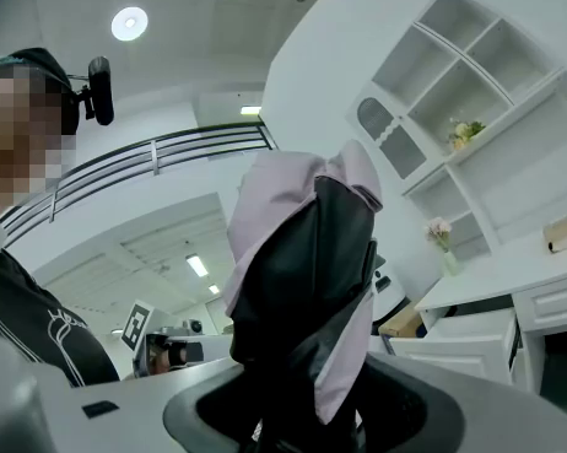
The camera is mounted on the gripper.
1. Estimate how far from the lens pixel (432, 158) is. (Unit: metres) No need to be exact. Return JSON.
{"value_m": 0.75}
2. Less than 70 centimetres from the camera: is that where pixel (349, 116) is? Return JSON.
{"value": false}
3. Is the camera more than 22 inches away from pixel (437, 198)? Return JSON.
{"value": true}
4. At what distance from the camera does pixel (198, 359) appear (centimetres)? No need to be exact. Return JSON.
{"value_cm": 15}
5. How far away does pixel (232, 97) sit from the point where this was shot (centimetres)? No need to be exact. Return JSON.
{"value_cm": 457}
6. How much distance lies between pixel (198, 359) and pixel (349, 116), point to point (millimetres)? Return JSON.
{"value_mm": 1441}
